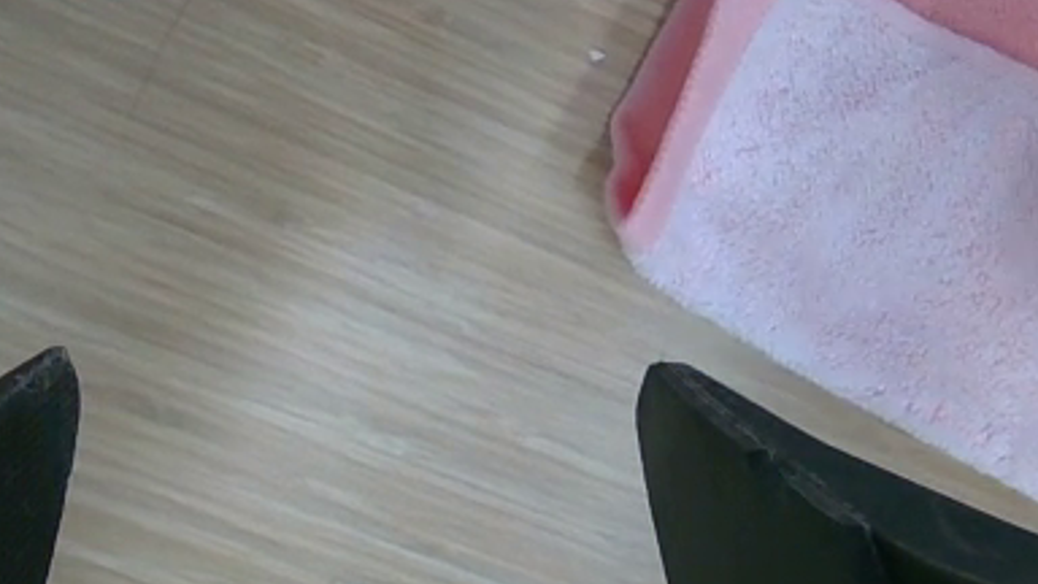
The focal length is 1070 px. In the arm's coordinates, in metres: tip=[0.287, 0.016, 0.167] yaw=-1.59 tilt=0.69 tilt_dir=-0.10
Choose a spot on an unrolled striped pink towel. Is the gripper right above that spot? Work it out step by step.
Unrolled striped pink towel: pixel (904, 160)
Where the gripper would land: (337, 206)
Offset right in the image ≈ 0.166 m
Offset up in the image ≈ 0.012 m
Image right, in the arm's axes = (cos(yaw), sin(yaw)) = (cos(-1.59), sin(-1.59)) = (-0.019, -1.000)
Image up, in the arm's axes = (-sin(yaw), cos(yaw)) = (1.000, -0.019)
Move = offset right × image right + offset up × image up = 0.166 × (-0.019, -1.000) + 0.012 × (1.000, -0.019) = (0.009, -0.166) m
New position = tip + move = (0.287, 0.016) + (0.009, -0.166) = (0.296, -0.150) m
Distance to move = √(0.009² + (-0.166)²) = 0.166 m
Lined up (within 0.02 m)? 0.166 ≥ 0.02, so no
